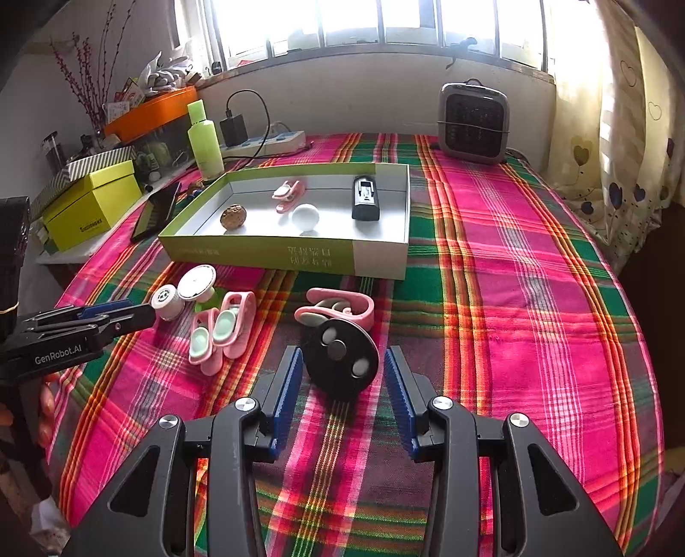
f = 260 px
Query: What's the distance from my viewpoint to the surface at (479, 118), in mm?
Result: 303 millimeters
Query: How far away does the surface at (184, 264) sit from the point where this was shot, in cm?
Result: 24.2 centimeters
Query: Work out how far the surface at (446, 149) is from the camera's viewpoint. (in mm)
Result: 368 millimeters
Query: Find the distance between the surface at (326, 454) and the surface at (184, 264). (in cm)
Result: 22.9 centimeters
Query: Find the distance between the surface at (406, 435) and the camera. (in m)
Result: 0.075 meters
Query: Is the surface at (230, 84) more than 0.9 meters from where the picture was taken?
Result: No
